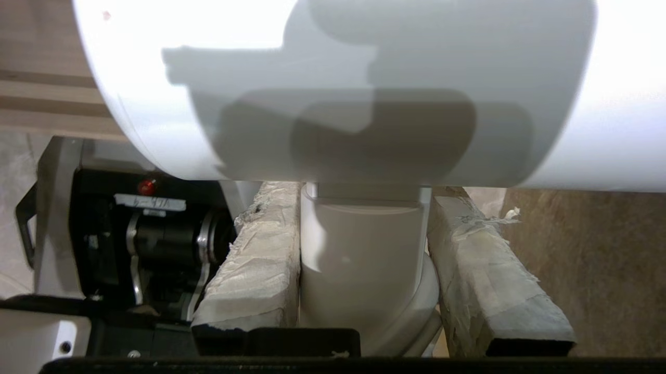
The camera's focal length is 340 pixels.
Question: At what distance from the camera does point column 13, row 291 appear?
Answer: Looking through the camera, point column 13, row 291 is about 95.9 cm away.

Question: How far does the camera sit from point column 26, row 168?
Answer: The camera is separated from point column 26, row 168 by 81.8 cm.

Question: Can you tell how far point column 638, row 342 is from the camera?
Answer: By my estimate, point column 638, row 342 is 41.5 cm from the camera.

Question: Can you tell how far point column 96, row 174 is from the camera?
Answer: Point column 96, row 174 is at a depth of 57.2 cm.

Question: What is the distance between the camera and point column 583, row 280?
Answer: Point column 583, row 280 lies at roughly 51.7 cm from the camera.

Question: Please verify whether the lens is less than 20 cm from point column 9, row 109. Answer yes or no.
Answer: No.

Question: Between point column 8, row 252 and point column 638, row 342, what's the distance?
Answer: The real-world distance between point column 8, row 252 and point column 638, row 342 is approximately 137.0 cm.

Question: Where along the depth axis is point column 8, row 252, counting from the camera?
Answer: The distance between the lens and point column 8, row 252 is 90.7 cm.

